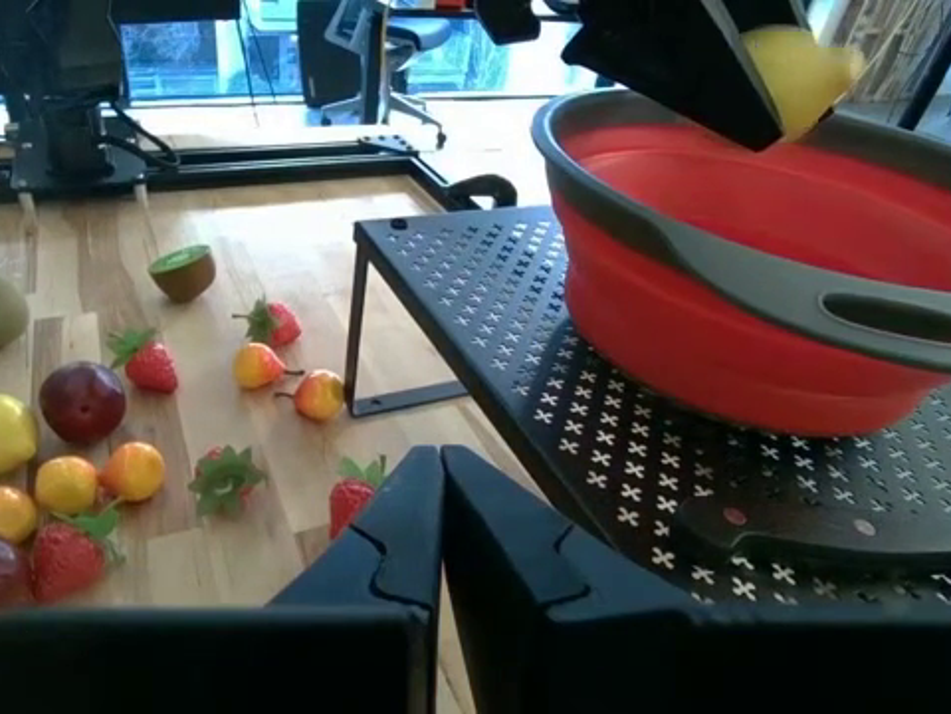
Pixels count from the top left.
The breadth of the dark-red plum is about 4.5 centimetres.
